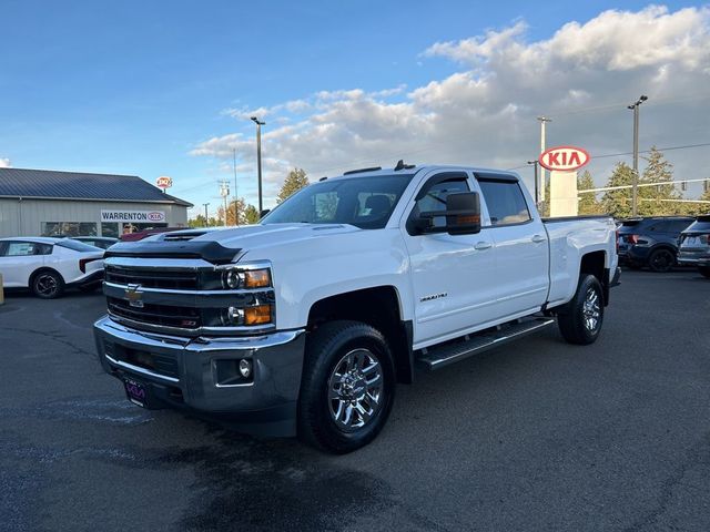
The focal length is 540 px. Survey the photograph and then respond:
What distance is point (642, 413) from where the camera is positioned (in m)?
4.36

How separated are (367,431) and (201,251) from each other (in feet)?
5.66

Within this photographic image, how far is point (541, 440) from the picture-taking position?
388 cm

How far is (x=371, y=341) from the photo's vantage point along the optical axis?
3.80 metres

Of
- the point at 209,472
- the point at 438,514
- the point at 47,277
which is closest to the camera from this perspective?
the point at 438,514

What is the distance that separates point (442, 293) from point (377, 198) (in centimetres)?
94

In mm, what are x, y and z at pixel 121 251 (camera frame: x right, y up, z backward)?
(-1685, 108, -3896)

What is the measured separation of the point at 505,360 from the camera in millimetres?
6117

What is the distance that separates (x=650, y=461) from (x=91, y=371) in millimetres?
5463

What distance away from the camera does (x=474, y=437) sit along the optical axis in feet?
13.0

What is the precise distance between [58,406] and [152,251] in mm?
2284

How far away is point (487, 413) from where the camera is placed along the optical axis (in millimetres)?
4441

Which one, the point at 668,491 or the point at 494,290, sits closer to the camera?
the point at 668,491

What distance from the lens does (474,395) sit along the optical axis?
194 inches

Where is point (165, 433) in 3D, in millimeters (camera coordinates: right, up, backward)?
(-1463, -1300, -4176)

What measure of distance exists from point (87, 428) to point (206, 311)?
1.91 metres

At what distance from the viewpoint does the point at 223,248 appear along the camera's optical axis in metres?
3.27

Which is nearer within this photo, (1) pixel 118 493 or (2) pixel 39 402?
(1) pixel 118 493

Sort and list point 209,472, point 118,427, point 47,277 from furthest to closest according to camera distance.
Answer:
point 47,277 → point 118,427 → point 209,472

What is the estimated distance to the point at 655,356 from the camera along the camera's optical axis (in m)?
6.19

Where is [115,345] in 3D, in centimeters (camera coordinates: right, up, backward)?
(-170, -56, -385)

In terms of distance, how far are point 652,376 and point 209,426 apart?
4.29 metres

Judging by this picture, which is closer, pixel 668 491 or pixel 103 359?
pixel 668 491
